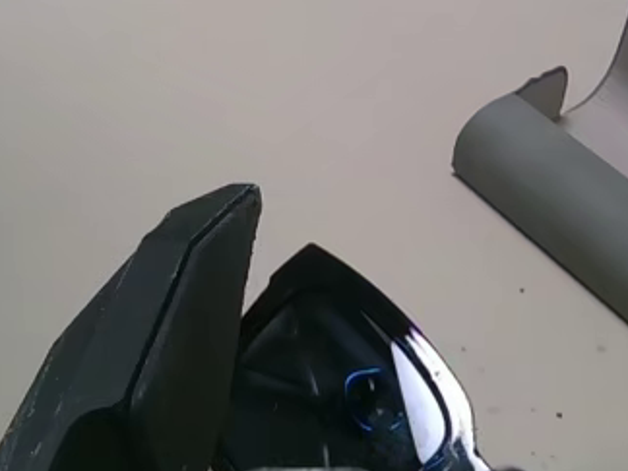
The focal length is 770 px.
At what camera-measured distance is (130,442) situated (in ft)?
0.273

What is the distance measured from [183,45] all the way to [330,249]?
0.343 feet

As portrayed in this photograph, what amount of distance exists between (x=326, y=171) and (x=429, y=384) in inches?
3.40

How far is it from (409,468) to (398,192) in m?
0.095

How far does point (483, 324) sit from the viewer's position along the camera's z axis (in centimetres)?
20.8

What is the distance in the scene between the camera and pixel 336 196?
233 mm

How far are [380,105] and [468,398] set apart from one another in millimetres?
113

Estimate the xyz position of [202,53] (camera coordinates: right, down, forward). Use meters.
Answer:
(-0.040, -0.065, 0.273)

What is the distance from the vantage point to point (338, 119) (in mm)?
258

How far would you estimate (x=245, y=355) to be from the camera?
0.188m

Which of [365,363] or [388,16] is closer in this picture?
[365,363]

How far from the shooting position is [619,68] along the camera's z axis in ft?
0.890

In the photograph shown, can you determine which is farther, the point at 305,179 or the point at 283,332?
the point at 305,179

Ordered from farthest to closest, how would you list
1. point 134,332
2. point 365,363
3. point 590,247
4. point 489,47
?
point 489,47, point 590,247, point 365,363, point 134,332

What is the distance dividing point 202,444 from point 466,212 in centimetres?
15.1

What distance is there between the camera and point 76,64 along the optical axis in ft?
0.856

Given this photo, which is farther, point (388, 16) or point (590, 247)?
point (388, 16)

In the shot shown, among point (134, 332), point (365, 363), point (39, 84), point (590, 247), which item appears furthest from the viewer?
point (39, 84)

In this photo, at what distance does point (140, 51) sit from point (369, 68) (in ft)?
0.269

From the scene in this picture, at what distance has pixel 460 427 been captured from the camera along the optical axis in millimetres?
170

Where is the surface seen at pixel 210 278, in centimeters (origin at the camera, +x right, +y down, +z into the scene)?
(-1.3, 0.5, 10.4)

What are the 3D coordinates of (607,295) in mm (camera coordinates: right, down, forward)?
(83, 17, 213)

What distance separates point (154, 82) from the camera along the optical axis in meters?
0.259
